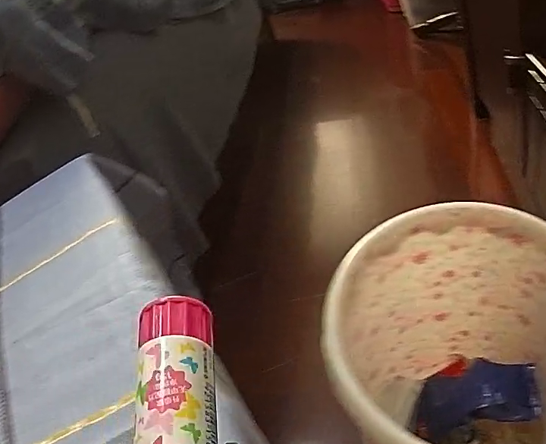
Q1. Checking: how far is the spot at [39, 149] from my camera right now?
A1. ~50 cm

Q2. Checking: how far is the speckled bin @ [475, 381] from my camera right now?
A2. ~39 cm

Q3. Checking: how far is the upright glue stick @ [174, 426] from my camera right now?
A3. ~10 cm

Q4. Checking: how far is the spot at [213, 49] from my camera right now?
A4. ~112 cm

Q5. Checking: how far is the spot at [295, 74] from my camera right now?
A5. ~175 cm

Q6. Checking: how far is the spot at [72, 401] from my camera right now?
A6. ~20 cm

